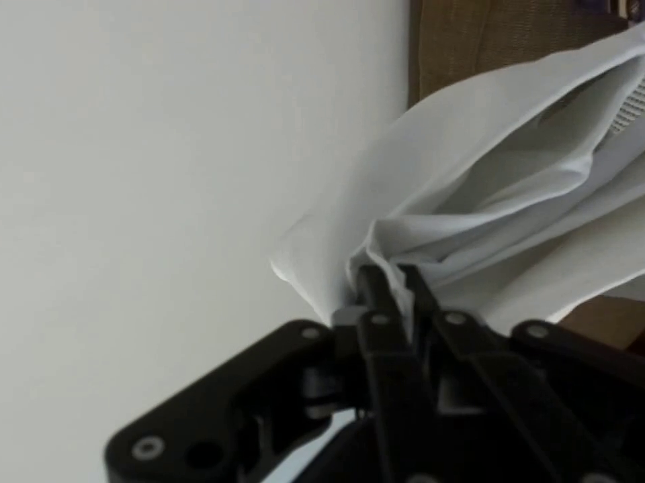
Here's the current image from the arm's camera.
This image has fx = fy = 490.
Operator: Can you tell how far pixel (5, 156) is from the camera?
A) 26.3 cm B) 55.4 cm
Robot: B
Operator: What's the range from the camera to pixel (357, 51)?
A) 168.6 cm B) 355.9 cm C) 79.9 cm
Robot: C
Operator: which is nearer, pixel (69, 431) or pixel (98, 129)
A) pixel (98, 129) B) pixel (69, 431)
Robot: A
